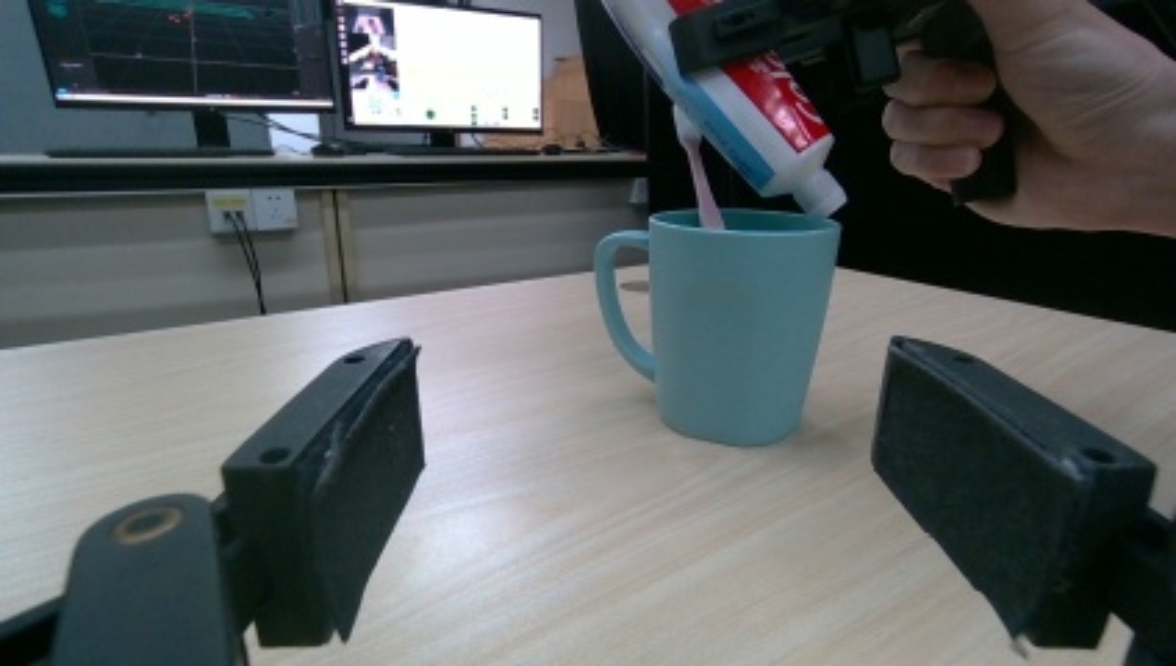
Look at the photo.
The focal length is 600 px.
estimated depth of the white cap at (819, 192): 0.263 m
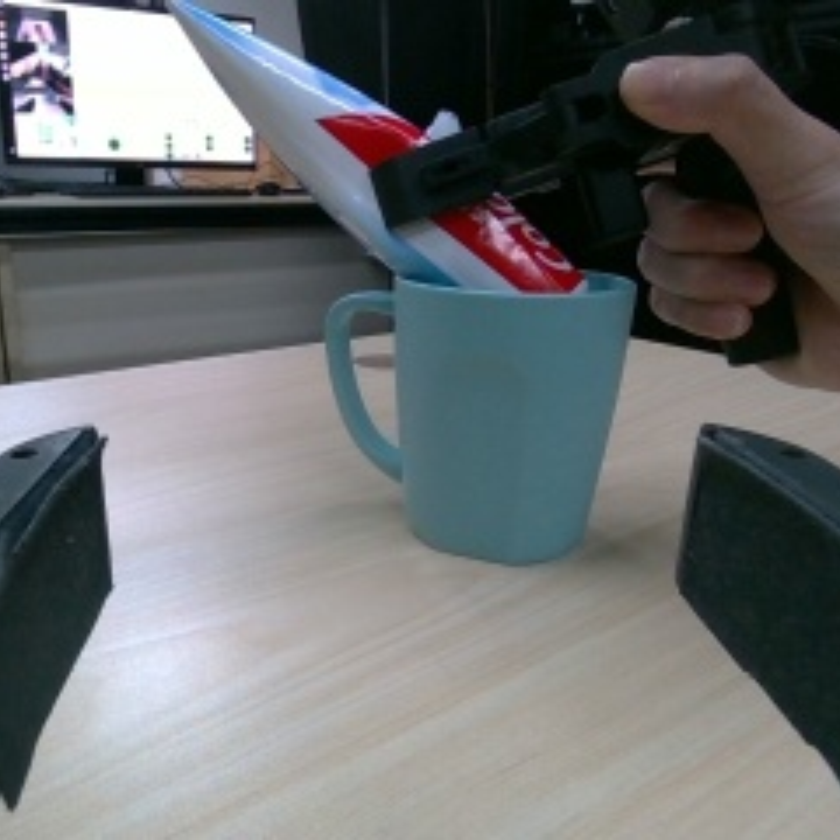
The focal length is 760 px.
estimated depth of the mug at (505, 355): 0.250 m
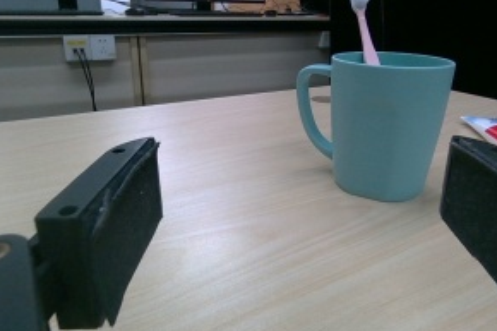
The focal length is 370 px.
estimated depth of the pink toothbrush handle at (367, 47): 0.308 m
